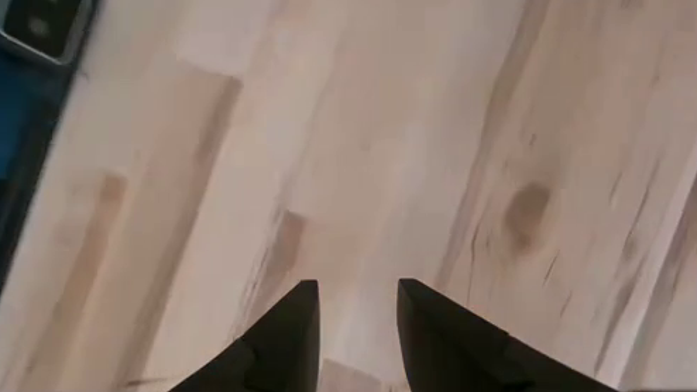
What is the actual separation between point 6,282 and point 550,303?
0.296 m

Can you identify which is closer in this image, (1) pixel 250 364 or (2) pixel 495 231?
(1) pixel 250 364

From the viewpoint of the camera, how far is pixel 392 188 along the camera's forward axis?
232 mm

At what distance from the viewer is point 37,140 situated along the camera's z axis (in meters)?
0.248

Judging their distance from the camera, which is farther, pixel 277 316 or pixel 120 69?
pixel 120 69

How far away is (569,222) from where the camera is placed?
0.735ft

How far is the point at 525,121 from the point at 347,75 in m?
0.090

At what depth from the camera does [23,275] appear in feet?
0.804

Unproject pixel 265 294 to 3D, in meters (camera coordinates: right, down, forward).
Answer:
(-0.043, 0.051, 0.233)

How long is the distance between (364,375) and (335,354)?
0.059 feet

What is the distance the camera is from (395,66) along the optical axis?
23.6 cm

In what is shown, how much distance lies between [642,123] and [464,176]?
0.279 feet

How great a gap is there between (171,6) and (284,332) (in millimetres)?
232

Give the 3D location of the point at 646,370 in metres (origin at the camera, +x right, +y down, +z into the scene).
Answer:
(0.139, 0.081, 0.216)

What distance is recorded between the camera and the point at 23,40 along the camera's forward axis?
0.212m

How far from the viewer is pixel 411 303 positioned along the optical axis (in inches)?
3.55

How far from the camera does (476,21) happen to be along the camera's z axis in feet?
0.769

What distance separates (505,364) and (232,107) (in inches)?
8.20

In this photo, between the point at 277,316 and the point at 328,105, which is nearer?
the point at 277,316

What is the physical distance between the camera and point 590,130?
0.743 ft

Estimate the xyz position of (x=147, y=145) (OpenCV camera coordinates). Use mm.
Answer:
(-111, -28, 244)
